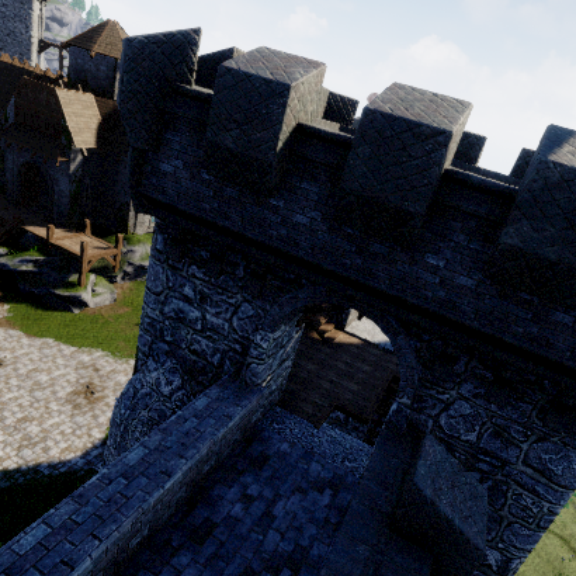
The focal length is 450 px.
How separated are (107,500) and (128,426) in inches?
181

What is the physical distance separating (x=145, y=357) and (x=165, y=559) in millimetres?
5246

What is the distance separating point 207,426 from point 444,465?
4.27 metres

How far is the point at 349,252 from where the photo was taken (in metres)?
7.86

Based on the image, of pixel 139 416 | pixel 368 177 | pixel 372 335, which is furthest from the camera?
pixel 372 335

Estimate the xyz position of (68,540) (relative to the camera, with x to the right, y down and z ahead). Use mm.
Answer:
(-2862, 3300, 5766)

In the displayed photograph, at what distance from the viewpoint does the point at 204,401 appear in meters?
9.05

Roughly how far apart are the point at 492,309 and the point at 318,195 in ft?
11.3

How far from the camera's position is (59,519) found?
19.7 ft

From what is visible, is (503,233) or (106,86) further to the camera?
(106,86)

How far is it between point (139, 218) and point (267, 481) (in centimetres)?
3003

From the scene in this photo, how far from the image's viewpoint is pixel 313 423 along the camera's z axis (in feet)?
38.3

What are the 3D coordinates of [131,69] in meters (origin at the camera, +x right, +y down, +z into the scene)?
(-2.76, -3.85, 8.24)

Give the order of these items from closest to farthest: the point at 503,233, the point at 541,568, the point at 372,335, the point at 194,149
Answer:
the point at 503,233, the point at 194,149, the point at 372,335, the point at 541,568

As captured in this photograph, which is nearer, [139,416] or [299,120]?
[299,120]

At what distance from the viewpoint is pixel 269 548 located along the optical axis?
750cm

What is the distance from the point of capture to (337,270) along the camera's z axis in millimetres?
7961

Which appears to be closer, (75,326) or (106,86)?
(75,326)

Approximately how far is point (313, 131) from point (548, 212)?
3.82 m

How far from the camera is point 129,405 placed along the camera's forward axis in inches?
428

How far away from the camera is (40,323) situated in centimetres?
2845

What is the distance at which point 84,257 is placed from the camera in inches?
1167

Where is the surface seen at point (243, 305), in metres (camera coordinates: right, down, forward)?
(-0.93, 0.40, 9.62)
